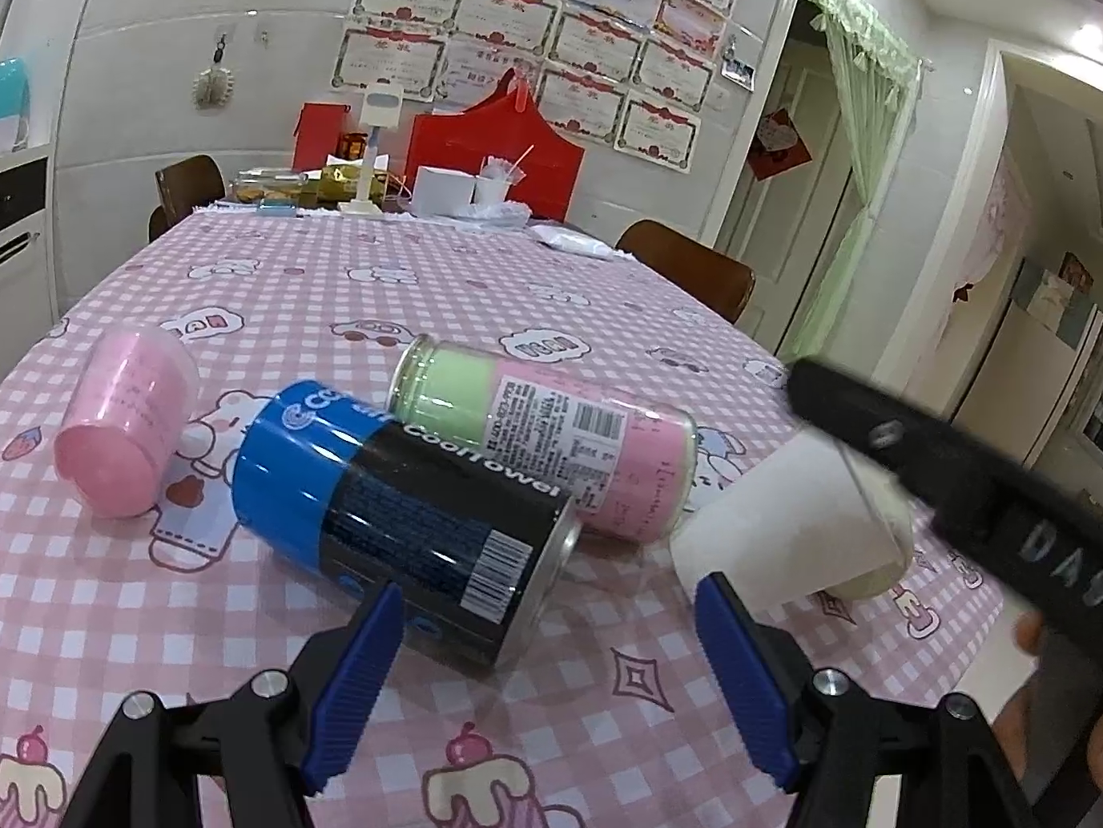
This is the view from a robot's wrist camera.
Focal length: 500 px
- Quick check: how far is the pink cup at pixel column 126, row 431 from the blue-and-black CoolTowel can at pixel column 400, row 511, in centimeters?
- 12.0 cm
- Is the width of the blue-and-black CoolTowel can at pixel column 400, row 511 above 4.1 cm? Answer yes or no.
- Yes
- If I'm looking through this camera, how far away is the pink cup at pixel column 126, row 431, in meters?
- 0.136 m
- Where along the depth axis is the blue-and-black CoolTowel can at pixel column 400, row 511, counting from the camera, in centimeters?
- 13.7 cm
